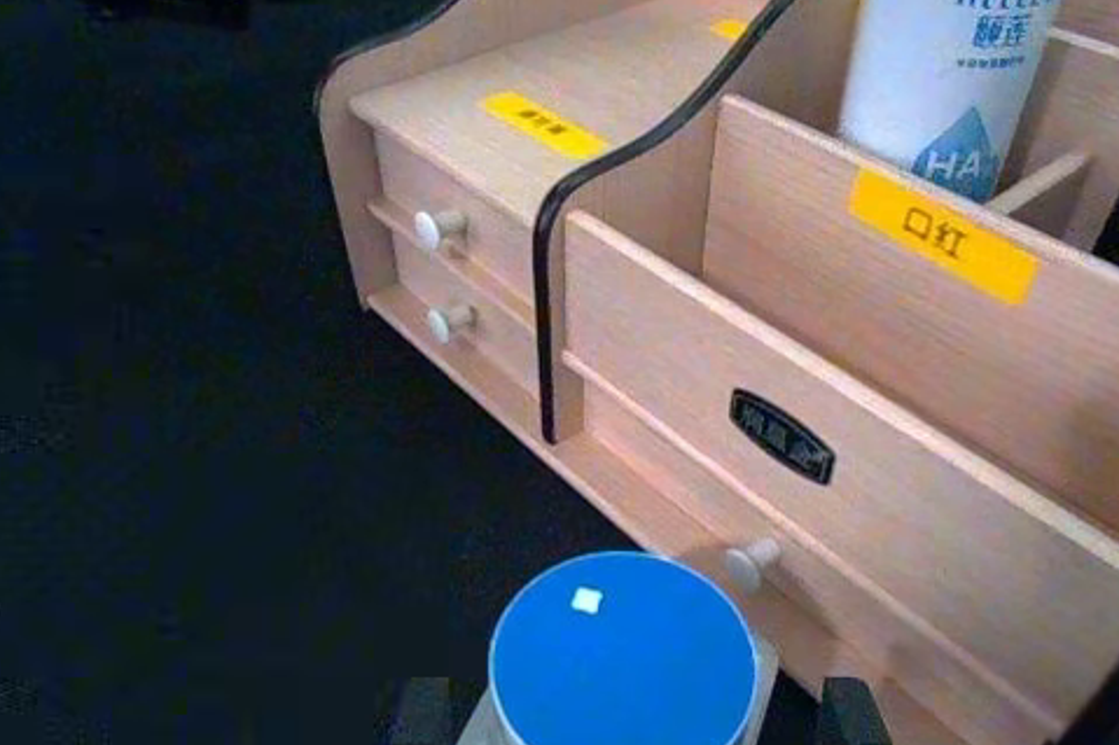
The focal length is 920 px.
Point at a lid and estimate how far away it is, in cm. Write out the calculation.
Position in the image: (622, 659)
Edge pixels: (491, 671), (755, 671)
Apparent size = 755 - 491 = 264 px
True size ≈ 5.2 cm
Distance from the camera = focal length · true size / apparent size = 920 · 5.2 / 264 = 18.1 cm
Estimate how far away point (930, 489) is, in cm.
18.2
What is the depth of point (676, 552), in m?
0.263
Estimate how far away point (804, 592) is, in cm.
24.1
